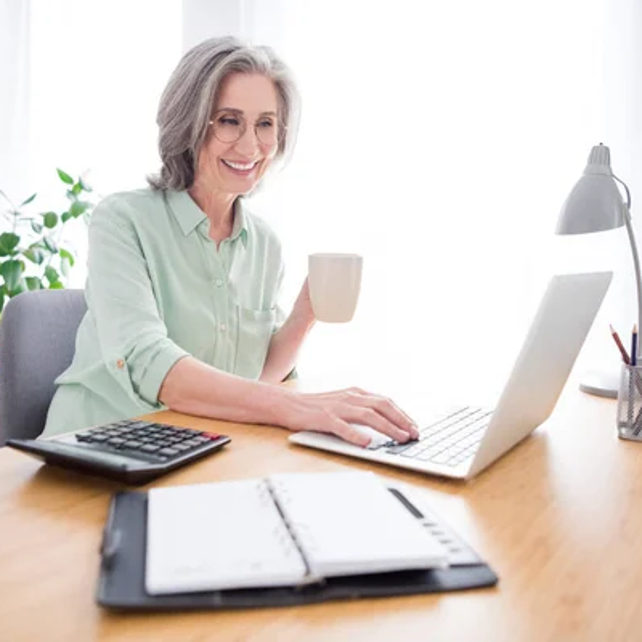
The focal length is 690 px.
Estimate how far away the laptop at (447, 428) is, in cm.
80.6
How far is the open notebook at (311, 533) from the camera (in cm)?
52.5
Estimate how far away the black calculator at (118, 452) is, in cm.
73.4
